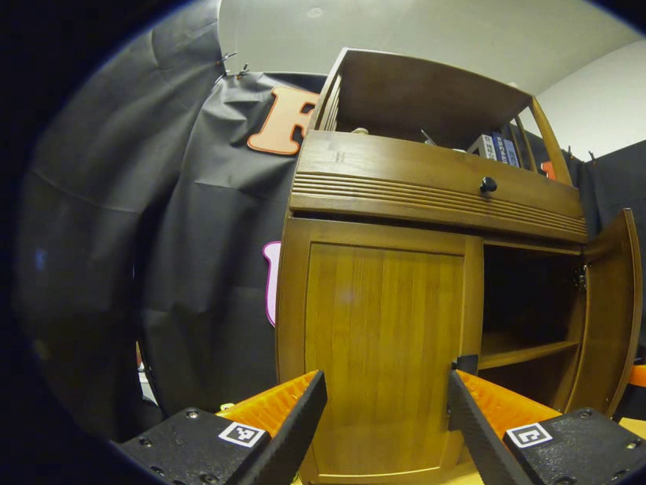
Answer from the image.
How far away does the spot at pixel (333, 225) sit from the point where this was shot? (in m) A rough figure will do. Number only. 0.32
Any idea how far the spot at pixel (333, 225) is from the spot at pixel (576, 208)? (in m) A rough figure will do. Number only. 0.49
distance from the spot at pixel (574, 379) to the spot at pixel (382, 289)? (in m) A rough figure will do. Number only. 0.48
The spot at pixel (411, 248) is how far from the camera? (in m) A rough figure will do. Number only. 0.31
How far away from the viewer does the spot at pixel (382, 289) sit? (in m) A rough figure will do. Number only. 0.30
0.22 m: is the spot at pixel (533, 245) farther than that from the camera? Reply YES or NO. YES.
